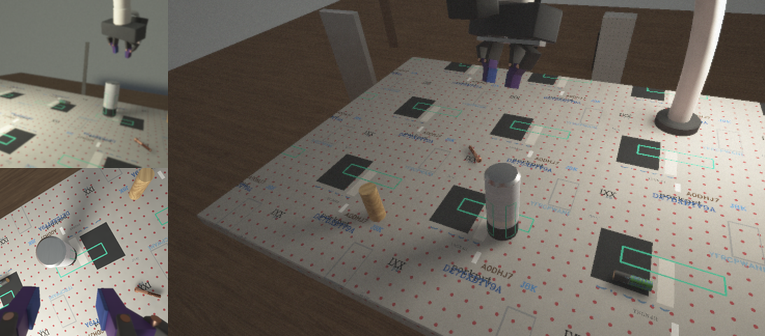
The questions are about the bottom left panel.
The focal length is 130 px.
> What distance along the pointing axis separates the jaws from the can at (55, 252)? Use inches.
4.6
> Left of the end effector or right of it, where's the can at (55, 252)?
left
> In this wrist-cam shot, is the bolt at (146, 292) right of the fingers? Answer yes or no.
yes
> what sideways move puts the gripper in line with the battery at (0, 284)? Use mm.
left: 195
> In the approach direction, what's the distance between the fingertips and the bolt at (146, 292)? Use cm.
16.3
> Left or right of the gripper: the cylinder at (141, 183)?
right
